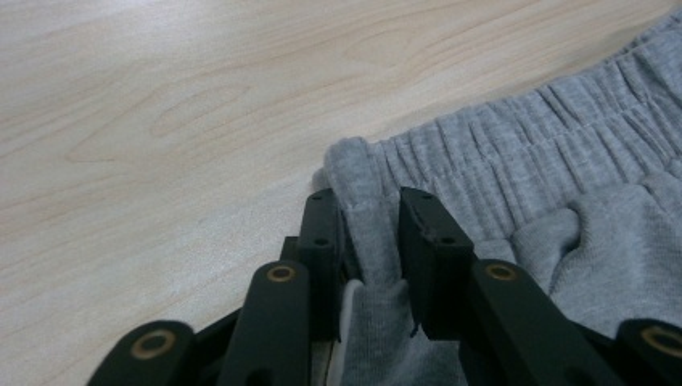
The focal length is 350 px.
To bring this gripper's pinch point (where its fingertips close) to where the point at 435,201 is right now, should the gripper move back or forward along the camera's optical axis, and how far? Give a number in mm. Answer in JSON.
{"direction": "back", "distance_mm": 23}

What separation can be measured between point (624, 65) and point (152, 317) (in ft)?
0.618

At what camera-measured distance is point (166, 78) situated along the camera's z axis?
12.6cm

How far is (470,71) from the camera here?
144mm

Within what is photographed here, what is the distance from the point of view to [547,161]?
113 mm

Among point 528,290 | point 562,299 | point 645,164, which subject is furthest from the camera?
point 645,164

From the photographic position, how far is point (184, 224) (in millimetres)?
112

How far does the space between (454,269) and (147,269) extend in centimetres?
9.0

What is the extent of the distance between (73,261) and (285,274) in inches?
3.09

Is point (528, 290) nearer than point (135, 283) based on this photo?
Yes

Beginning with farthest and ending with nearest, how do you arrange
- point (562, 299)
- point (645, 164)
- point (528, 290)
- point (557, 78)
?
point (557, 78), point (645, 164), point (562, 299), point (528, 290)

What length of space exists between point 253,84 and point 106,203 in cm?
6.4

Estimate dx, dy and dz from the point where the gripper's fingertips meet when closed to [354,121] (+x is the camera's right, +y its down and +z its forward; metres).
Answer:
(-0.005, -0.034, 0.017)

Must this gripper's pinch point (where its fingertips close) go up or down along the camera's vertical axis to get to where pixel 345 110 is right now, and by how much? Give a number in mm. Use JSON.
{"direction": "up", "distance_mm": 39}

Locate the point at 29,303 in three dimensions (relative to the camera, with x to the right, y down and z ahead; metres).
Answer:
(-0.090, 0.032, 0.100)

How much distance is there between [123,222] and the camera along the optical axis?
0.360 ft

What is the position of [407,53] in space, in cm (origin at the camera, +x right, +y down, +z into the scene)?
(2.7, -5.7, 14.2)

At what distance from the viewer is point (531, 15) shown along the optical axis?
15.7 cm

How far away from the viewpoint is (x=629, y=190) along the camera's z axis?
0.106m

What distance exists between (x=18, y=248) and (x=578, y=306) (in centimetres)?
16.2

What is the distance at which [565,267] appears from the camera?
97 millimetres

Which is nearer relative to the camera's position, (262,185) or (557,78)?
(262,185)

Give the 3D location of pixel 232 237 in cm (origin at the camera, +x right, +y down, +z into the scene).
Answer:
(-3.5, 1.4, 11.3)

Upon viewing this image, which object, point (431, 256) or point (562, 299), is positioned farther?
point (562, 299)

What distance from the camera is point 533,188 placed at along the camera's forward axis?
107 millimetres

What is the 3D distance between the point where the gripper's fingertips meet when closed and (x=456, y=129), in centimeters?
4.1

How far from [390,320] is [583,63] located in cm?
14.6
